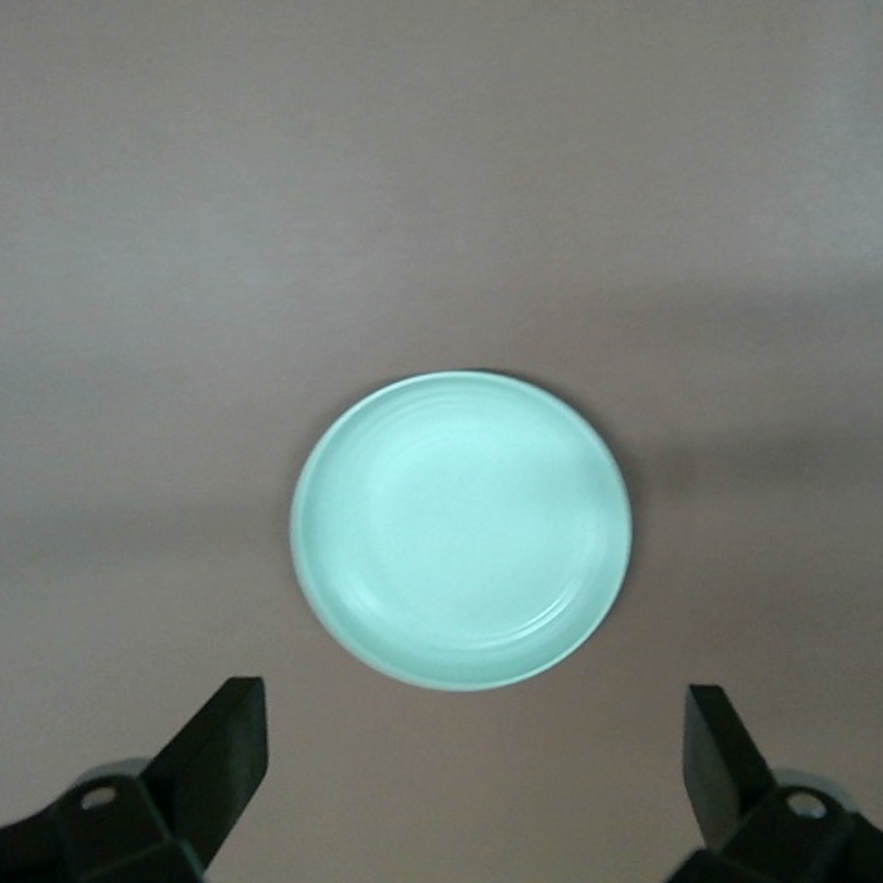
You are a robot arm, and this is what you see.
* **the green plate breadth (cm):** 20.1
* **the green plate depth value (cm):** 44.7
